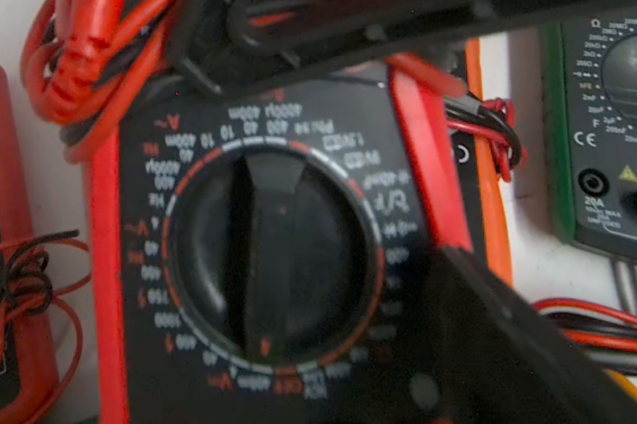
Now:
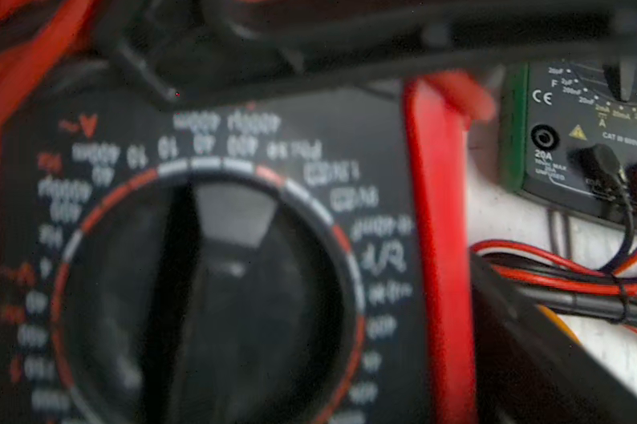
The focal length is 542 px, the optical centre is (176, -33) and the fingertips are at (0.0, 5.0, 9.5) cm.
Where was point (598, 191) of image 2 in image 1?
out of view
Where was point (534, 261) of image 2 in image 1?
[599, 320]
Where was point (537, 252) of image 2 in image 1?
[601, 310]
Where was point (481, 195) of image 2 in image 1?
[537, 247]
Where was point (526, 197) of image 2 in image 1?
[584, 248]
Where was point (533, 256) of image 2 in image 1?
[598, 315]
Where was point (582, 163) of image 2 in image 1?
[636, 207]
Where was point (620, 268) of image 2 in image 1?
out of view
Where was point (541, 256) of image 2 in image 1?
[607, 314]
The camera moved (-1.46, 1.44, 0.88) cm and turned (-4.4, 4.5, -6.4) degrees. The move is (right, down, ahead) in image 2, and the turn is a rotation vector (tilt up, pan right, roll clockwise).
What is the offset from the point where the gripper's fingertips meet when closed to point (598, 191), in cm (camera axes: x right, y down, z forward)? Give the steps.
Same point in image 1: out of view, so can't triangulate
Estimated depth ≈ 22.1 cm
Right of the camera ≈ 17.3 cm
Down from the camera ≈ 8.6 cm
From the fingertips = (right, down, depth) - fingertips = (17.3, 8.6, 22.1) - (0.0, 5.0, 9.5) = (17.3, 3.6, 12.6) cm
Would the fingertips close on that exact spot? no
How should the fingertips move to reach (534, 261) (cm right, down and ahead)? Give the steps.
Same point in image 1: (599, 320)
Lens distortion: small
Without the rotation = (599, 320) rotated by (4.4, -4.5, 6.4) degrees = (482, 285)
Disparity in x = 482 - 534 = -52 px
Pixels from centre = 482 - 176 = 306 px
Depth = (focal length · move right - pixels from centre · move ahead) / disparity = (542 · (-1.46) - 306 · 0.88) / (-52) = (-791.32 - 269.28) / (-52) = -1060.6 / (-52) = 20.4 cm
Right of the camera ≈ 13.5 cm
Down from the camera ≈ 10.4 cm
From the fingertips = (right, down, depth) - fingertips = (13.5, 10.4, 20.4) - (0.0, 5.0, 9.5) = (13.5, 5.4, 10.9) cm
Would the fingertips close on that exact spot? no
